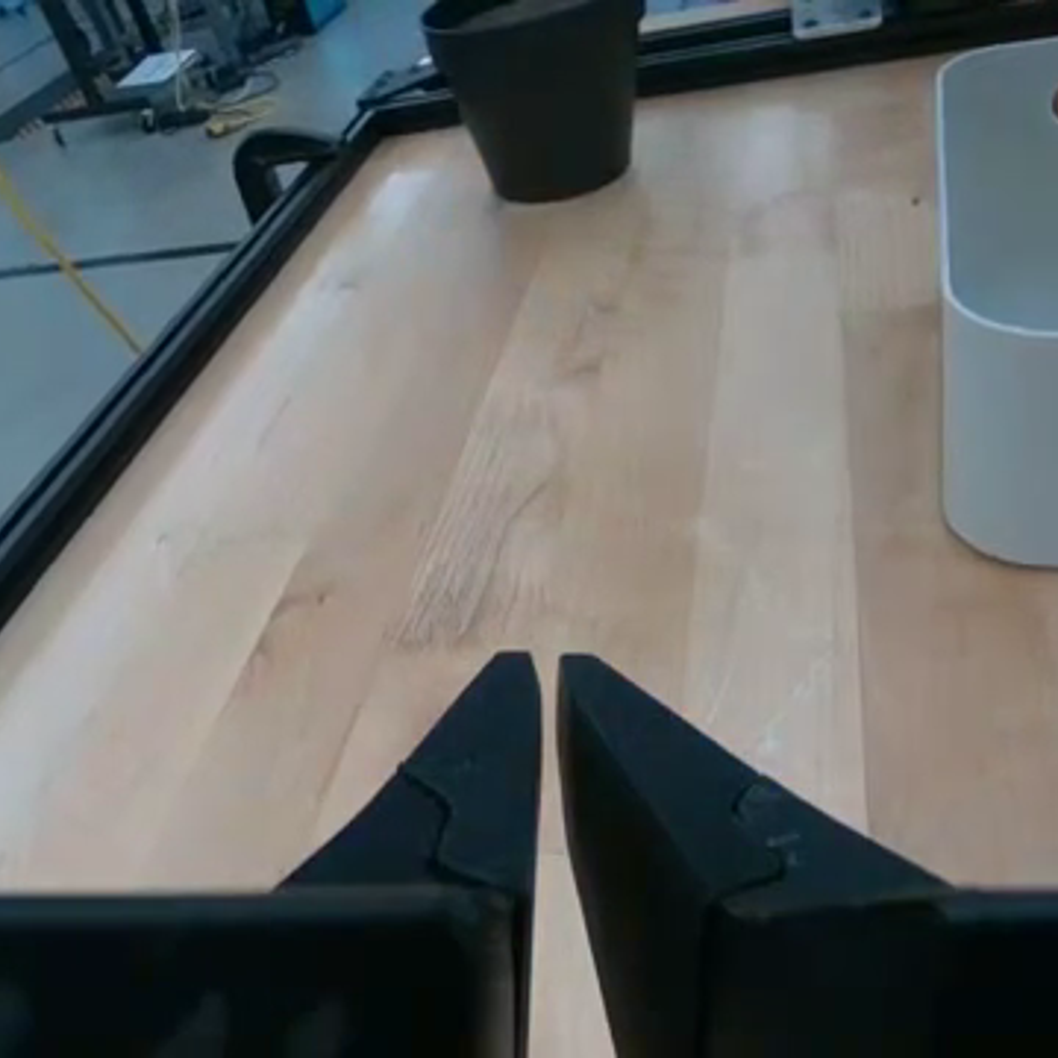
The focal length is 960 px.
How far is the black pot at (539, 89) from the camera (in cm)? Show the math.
Physical size ~ 9.4 cm
Edges: (456, 101), (633, 101)
Size in pixels = 633 - 456 = 177 px
Depth = focal length * physical size / size in pixels = 960 * 9.4 / 177 = 51.0 cm
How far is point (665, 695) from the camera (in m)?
0.27
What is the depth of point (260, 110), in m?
3.59
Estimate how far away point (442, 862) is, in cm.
6.1
